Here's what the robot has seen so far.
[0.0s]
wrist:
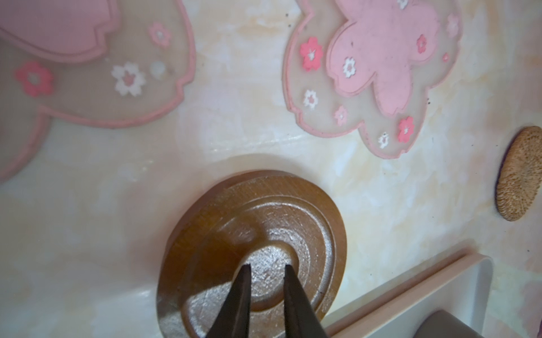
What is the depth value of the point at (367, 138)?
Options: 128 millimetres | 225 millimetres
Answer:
128 millimetres
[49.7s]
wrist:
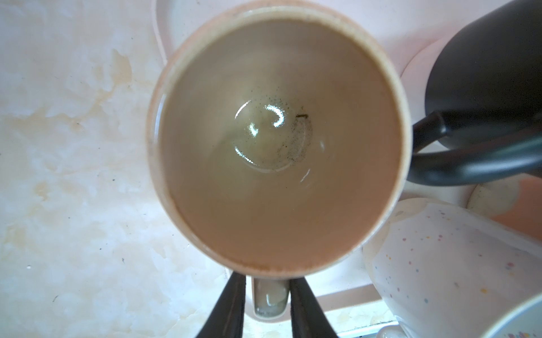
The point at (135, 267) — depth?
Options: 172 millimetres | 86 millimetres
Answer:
172 millimetres
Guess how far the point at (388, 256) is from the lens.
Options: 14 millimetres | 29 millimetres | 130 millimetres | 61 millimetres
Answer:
130 millimetres
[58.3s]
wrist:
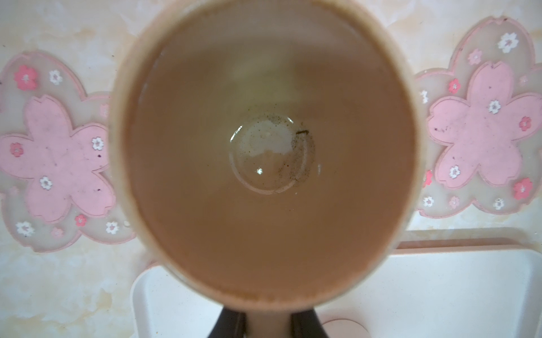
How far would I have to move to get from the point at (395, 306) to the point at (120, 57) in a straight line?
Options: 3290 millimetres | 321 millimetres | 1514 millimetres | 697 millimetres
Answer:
321 millimetres
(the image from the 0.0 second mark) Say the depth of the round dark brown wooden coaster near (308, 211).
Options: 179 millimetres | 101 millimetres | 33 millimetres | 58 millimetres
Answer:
101 millimetres
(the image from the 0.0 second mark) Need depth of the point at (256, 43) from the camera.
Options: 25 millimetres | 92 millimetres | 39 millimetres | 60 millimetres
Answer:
92 millimetres
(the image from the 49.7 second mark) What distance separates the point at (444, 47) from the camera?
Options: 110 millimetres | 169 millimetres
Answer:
110 millimetres
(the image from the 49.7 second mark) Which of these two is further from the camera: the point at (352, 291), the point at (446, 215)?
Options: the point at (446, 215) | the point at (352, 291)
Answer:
the point at (352, 291)
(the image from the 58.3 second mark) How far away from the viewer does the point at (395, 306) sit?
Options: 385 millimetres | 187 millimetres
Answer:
187 millimetres
